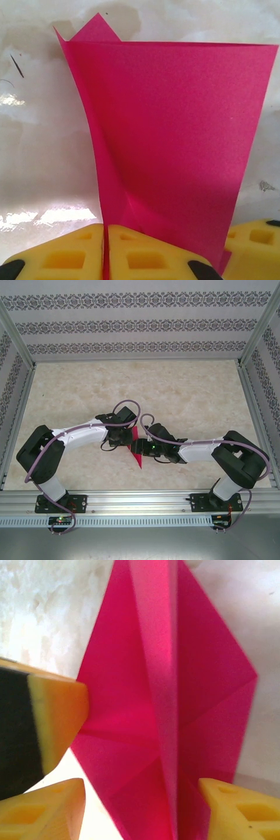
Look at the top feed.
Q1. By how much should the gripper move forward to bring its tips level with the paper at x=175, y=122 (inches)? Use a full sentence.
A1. Depth-wise, along the approach, the paper at x=175, y=122 lies in front of the fingers by 0.7 inches.

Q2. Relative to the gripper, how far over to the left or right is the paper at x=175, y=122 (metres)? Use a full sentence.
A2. The arm's lateral step to align the jaws with the paper at x=175, y=122 is 0.026 metres right.

